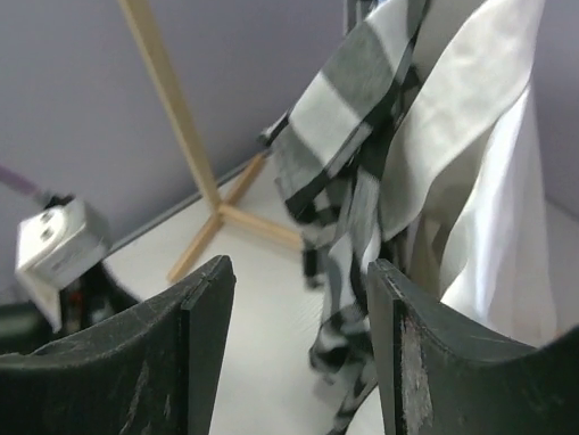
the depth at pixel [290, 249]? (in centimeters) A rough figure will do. Its depth is about 71 cm.
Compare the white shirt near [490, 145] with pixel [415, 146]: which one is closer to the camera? The white shirt near [490, 145], by the look of it.
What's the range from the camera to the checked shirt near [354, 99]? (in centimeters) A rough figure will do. Somewhere near 23 cm.
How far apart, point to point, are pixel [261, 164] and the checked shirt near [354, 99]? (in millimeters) roughly 592 mm
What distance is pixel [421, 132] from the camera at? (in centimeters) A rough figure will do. Pixel [421, 132] sits about 23 cm away.
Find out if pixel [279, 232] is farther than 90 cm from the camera No
